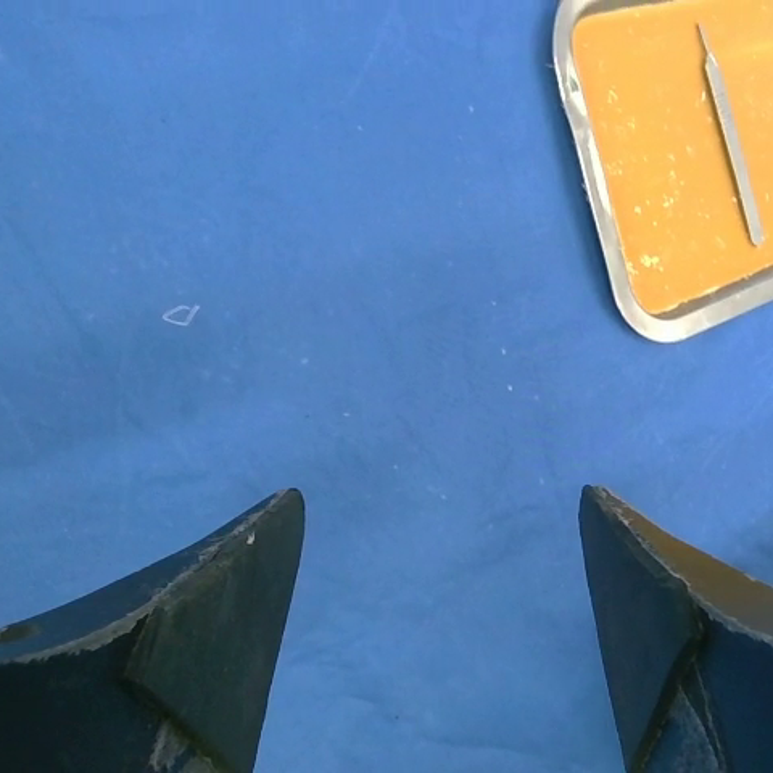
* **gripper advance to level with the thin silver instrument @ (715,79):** 277 mm.
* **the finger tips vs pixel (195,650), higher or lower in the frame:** Higher.
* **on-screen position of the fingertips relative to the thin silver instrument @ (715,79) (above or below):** Below.
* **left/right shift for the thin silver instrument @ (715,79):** Right: 142 mm.
